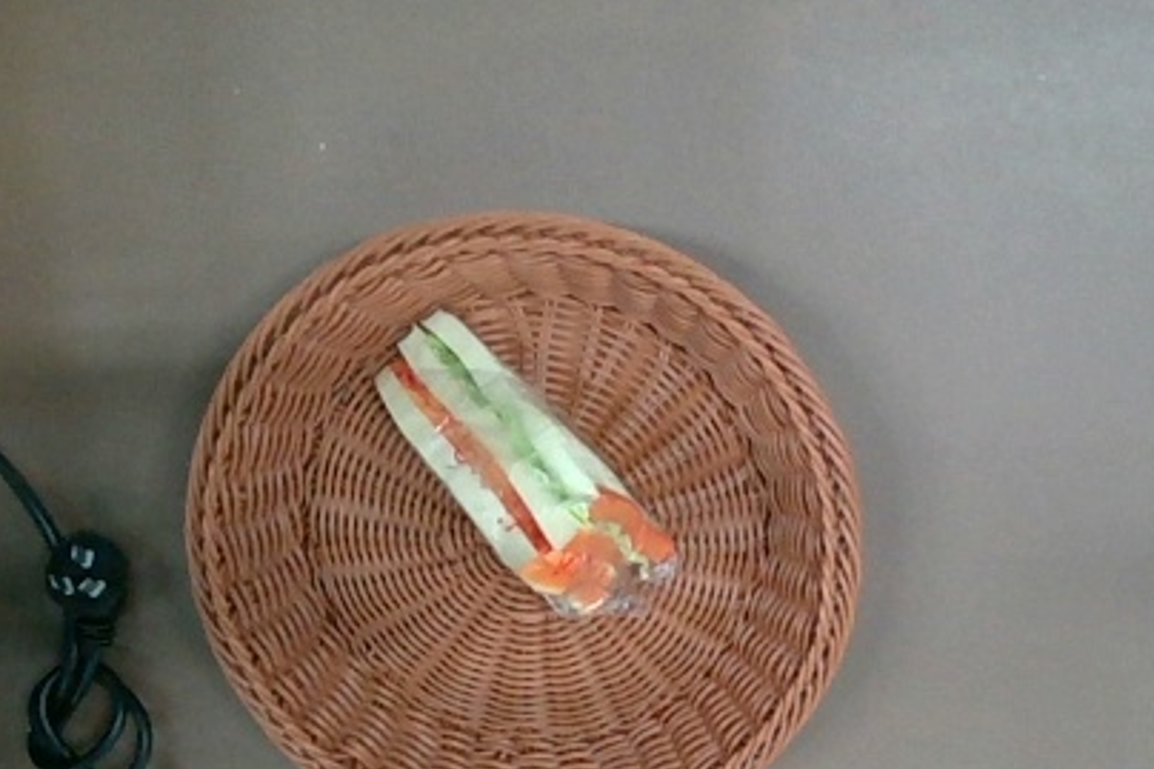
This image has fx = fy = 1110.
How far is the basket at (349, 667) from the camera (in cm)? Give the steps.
Actual size ≈ 29.2 cm
Edge pixels: (187, 534), (861, 534)
Size in the image = 861 − 187 = 674 px
Depth = focal length × actual size ÷ size in the image = 1110 × 29.2 ÷ 674 = 48.1 cm
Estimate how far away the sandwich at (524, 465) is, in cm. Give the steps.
Actual size ≈ 5.3 cm
Edge pixels: (471, 519), (564, 426)
Size in the image = √((564 − 471)² + (519 − 426)²) = 132 px
Depth = focal length × actual size ÷ size in the image = 1110 × 5.3 ÷ 132 = 44.6 cm
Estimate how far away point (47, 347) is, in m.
0.517
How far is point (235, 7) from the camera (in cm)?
47.5
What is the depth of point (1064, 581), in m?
0.543
